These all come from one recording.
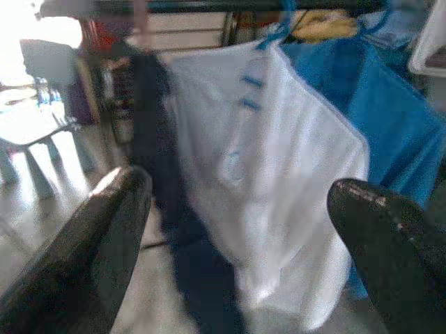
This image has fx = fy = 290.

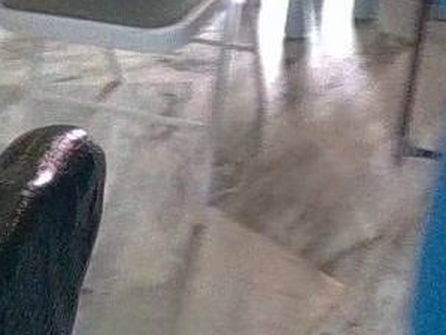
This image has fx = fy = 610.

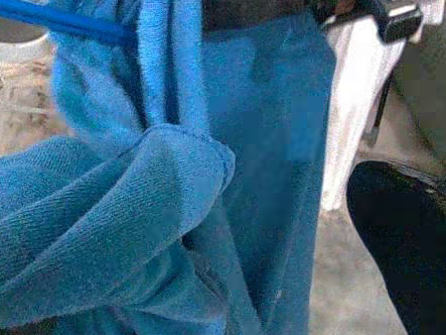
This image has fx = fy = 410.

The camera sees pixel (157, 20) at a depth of 0.108 m.
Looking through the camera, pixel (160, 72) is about 0.112 m away.
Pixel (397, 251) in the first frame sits 0.068 m from the camera.
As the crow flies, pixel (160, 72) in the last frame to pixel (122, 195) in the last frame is 0.053 m.
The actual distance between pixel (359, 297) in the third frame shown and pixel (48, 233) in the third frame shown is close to 1.002 m.
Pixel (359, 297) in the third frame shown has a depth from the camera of 0.964 m.
